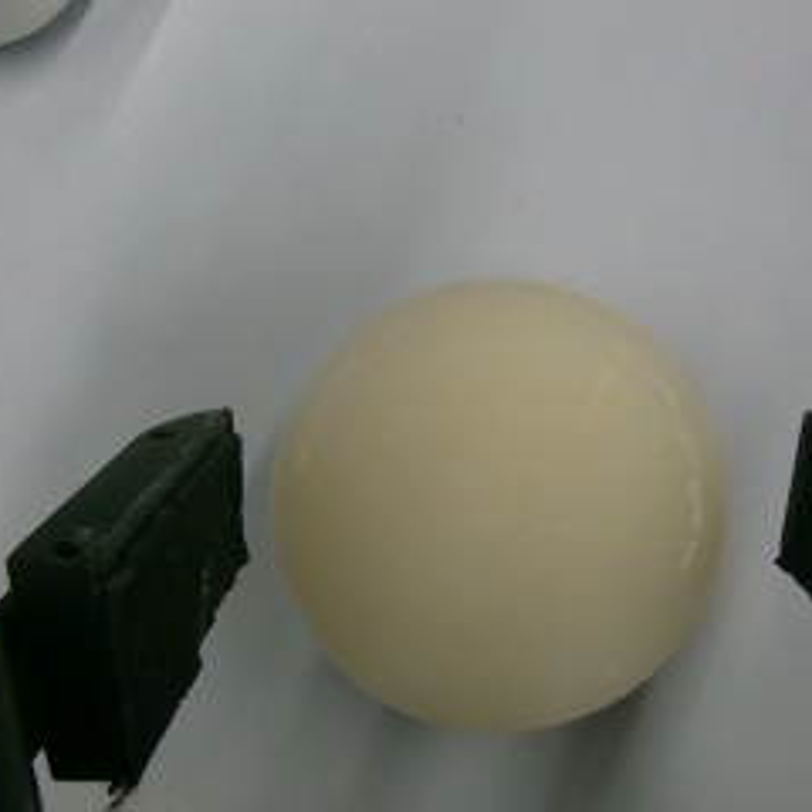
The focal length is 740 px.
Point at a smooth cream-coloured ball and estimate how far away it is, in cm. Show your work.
Location: (502, 471)
Edges: (275, 505), (722, 505)
Size in the image = 722 - 275 = 447 px
Physical size: about 6.2 cm
Distance from the camera = focal length * physical size / size in the image = 740 * 6.2 / 447 = 10.3 cm
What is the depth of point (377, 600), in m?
0.10
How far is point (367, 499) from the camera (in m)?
0.10
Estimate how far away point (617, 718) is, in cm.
12.9
